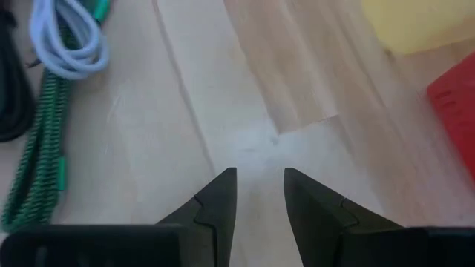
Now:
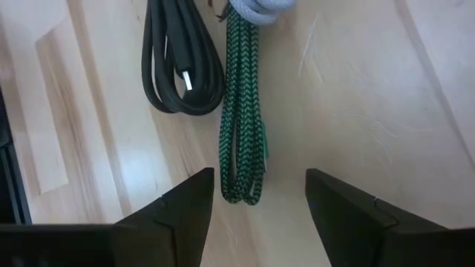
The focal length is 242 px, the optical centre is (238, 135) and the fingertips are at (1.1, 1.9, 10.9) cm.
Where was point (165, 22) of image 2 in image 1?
out of view
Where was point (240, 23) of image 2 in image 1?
[54, 76]
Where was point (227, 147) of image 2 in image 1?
[23, 174]
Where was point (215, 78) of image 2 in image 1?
[22, 112]
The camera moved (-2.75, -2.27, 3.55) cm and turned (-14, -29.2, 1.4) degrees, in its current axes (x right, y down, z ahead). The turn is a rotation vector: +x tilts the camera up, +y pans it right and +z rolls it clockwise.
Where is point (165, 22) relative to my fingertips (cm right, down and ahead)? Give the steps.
Same point in image 1: out of view, so can't triangulate
Depth by eye: about 11.3 cm
Right of the camera = (x - centre x) * depth / focal length = (165 - 238) * 11.3 / 242 = -3.4 cm
Down from the camera = (y - centre y) * depth / focal length = (22 - 135) * 11.3 / 242 = -5.3 cm
From the fingertips = (right, down, depth) - fingertips = (-3.4, -5.3, 11.3) - (1.1, 1.9, 10.9) = (-4.5, -7.2, 0.4) cm
Between the fingers? no
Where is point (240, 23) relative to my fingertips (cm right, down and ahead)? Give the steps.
Same point in image 1: (54, 76)
Lens distortion: small
Without the rotation = (54, 76) rotated by (14, 29.2, -1.4) degrees = (195, 30)
Parallax in x = 195 - 240 = -45 px
Pixels from centre = 195 - 238 = -43 px
Depth = (focal length * move right - pixels from centre * move ahead) / parallax = (242 * (-2.75) - (-43) * 3.55) / (-45) = (-665.5 - (-152.65)) / (-45) = -512.85 / (-45) = 11.4 cm
Right of the camera = (x - centre x) * depth / focal length = (240 - 238) * 11.4 / 242 = 0.1 cm
Down from the camera = (y - centre y) * depth / focal length = (23 - 135) * 11.4 / 242 = -5.3 cm
From the fingertips = (right, down, depth) - fingertips = (0.1, -5.3, 11.4) - (1.1, 1.9, 10.9) = (-1.0, -7.2, 0.5) cm
Between the fingers? no
